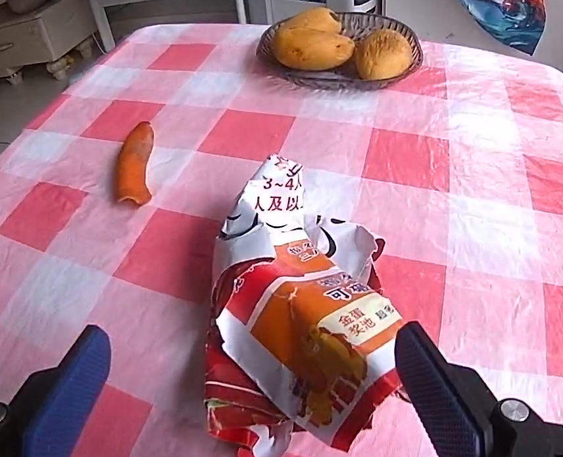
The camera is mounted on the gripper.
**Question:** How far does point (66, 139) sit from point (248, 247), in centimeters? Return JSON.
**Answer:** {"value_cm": 22.6}

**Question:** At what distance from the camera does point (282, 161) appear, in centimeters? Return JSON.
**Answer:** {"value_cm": 19.9}

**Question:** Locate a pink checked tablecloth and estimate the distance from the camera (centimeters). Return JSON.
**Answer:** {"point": [483, 177], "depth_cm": 23.6}

